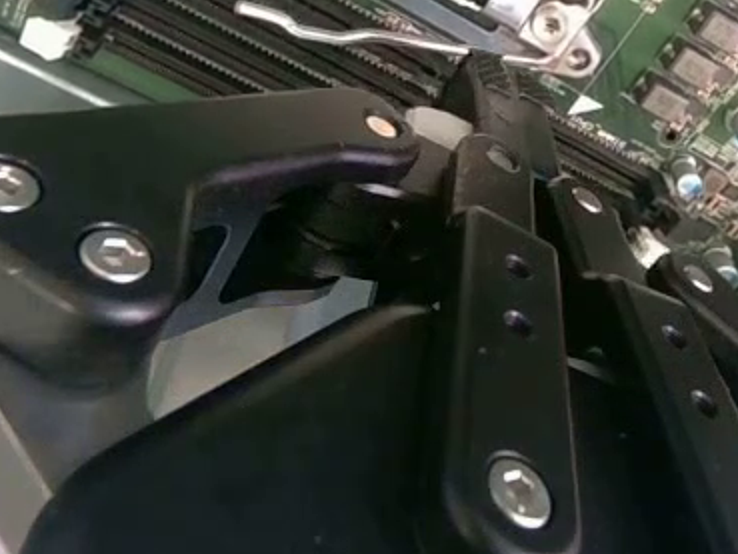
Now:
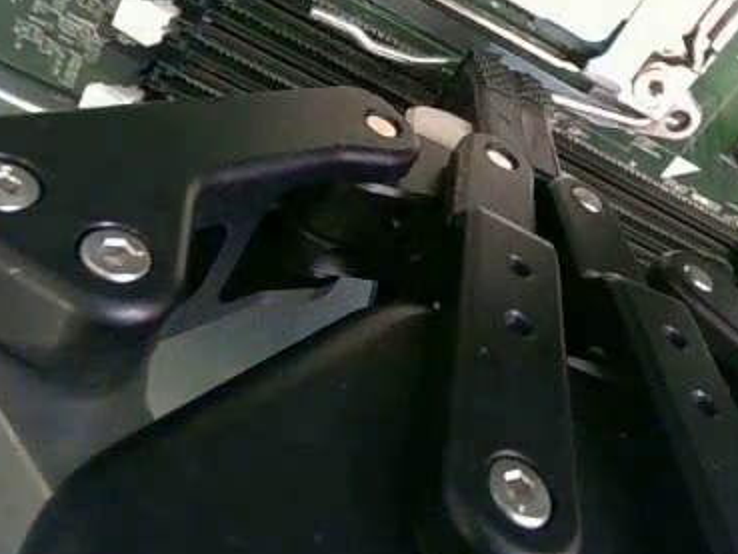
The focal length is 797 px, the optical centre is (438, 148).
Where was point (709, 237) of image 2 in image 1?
[614, 171]
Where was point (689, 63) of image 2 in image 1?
[583, 2]
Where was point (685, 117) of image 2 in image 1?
[585, 55]
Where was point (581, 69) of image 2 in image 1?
[482, 7]
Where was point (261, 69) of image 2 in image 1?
[191, 9]
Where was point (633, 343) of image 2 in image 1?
on the gripper
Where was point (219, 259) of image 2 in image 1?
on the gripper
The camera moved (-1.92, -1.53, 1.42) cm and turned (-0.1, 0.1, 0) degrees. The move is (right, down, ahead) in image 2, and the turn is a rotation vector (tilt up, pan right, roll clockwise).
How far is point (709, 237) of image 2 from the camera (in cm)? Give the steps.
Same point in image 1: (614, 171)
Lens distortion: small
Without the rotation = (614, 171) rotated by (0.1, -0.1, 0) degrees = (613, 170)
Parallax in x = 613 − 709 = -96 px
Pixels from centre = 613 − 438 = 175 px
Depth = (focal length × move right − pixels from centre × move ahead) ÷ parallax = (797 × (-1.92) − 175 × 1.42) ÷ (-96) = (-1530.24 − 248.5) ÷ (-96) = -1778.74 ÷ (-96) = 18.5 cm
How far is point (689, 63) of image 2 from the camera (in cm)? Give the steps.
Same point in image 1: (583, 2)
Lens distortion: small
Without the rotation = (583, 2) rotated by (0.1, -0.1, 0) degrees = (582, 1)
Parallax in x = 582 − 689 = -107 px
Pixels from centre = 582 − 438 = 144 px
Depth = (focal length × move right − pixels from centre × move ahead) ÷ parallax = (797 × (-1.92) − 144 × 1.42) ÷ (-107) = (-1530.24 − 204.48) ÷ (-107) = -1734.72 ÷ (-107) = 16.2 cm
